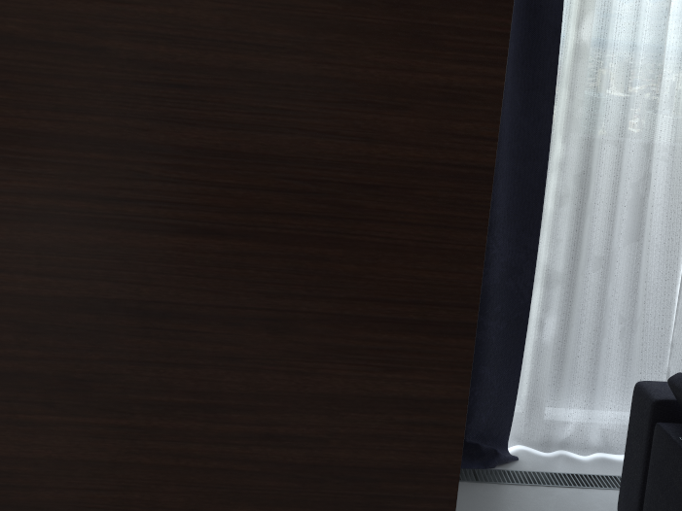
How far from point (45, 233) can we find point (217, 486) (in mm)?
530

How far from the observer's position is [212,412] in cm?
154

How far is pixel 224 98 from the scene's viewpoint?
1420 millimetres

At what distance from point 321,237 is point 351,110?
224 mm

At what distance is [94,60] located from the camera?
140 centimetres

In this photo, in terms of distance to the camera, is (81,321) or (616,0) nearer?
(81,321)

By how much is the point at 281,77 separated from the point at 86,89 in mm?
318

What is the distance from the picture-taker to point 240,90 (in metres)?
1.42

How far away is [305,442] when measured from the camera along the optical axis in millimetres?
1558

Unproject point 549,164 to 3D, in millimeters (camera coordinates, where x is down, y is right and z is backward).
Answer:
(-340, 781, -3169)

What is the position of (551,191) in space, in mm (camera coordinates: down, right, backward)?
(-240, 797, -3214)

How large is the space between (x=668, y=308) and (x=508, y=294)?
660 mm

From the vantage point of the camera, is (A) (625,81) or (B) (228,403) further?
(A) (625,81)

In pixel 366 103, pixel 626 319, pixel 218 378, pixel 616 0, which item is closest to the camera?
pixel 366 103

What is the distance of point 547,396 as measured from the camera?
3391 mm

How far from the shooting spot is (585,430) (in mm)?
3401

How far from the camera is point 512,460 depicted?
11.0 feet

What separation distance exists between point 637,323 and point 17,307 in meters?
2.50

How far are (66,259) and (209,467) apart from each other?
1.44 ft

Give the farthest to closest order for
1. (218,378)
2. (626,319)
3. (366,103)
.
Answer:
(626,319)
(218,378)
(366,103)

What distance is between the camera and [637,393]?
9.29 feet

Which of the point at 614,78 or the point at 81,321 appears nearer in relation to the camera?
the point at 81,321

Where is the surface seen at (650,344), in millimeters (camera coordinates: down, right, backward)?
(350, 1218, -3365)
